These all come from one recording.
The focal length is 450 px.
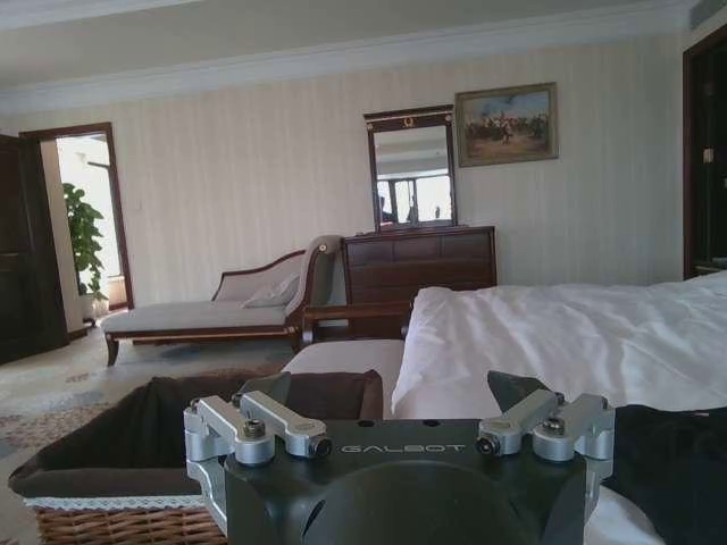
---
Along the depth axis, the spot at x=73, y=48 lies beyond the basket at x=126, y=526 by 9.5 ft.
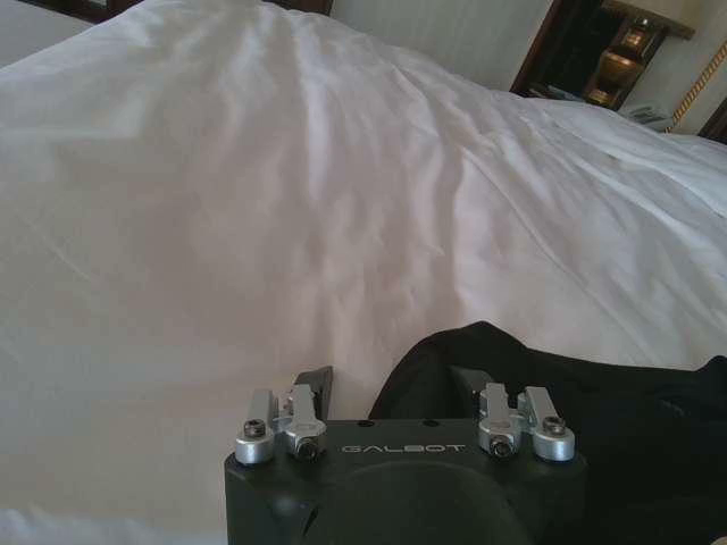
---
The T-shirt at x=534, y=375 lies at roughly 0.8 ft from the camera.
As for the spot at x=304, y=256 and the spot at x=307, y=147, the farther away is the spot at x=307, y=147.
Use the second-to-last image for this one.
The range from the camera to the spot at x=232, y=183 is 12.8 ft.
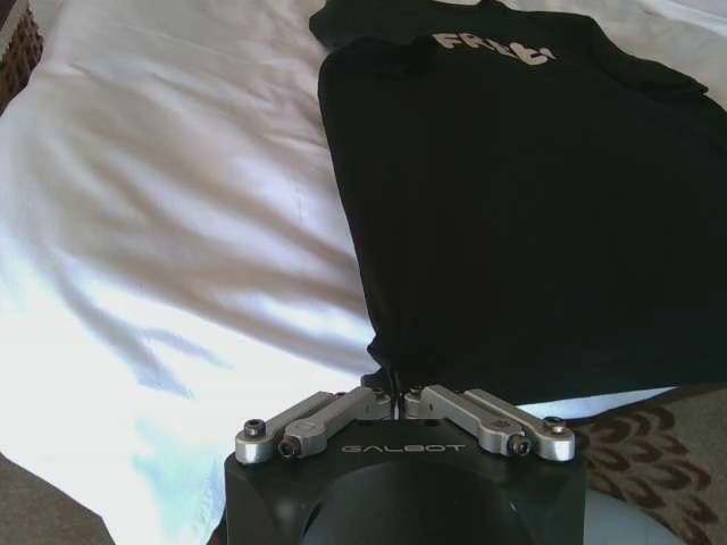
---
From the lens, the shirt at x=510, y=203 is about 1.1 ft away.
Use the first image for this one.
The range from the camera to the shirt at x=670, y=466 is 1.3 ft.
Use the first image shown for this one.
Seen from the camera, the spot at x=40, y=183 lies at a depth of 13.4 ft.
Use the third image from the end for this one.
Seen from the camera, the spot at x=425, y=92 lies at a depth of 12.0 ft.
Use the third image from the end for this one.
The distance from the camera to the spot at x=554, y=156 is 11.8 ft.
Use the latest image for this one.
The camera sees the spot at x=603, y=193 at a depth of 1.1 ft.
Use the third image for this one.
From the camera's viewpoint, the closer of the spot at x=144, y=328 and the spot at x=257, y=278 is the spot at x=144, y=328.
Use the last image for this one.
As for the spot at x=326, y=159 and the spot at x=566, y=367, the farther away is the spot at x=326, y=159.
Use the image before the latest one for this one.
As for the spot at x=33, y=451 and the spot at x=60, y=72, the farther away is the spot at x=60, y=72.
